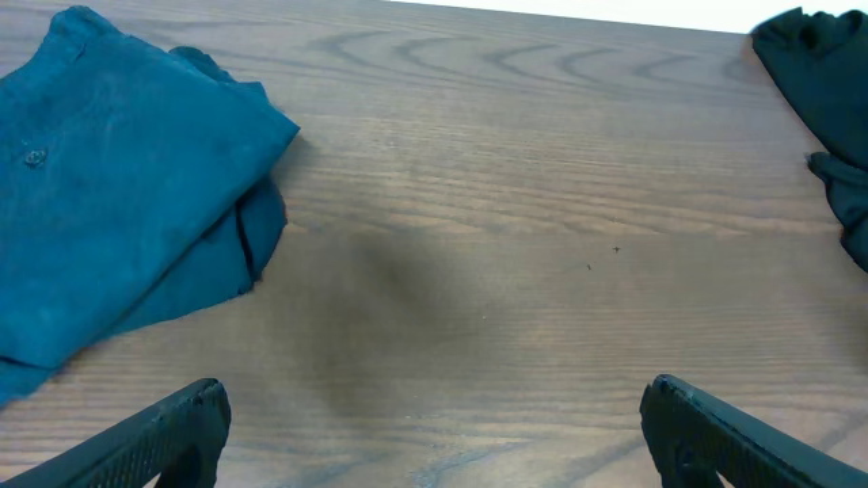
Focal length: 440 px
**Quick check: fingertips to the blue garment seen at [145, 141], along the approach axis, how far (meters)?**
About 0.233 m

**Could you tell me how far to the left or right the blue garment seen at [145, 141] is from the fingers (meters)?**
Left by 0.203 m

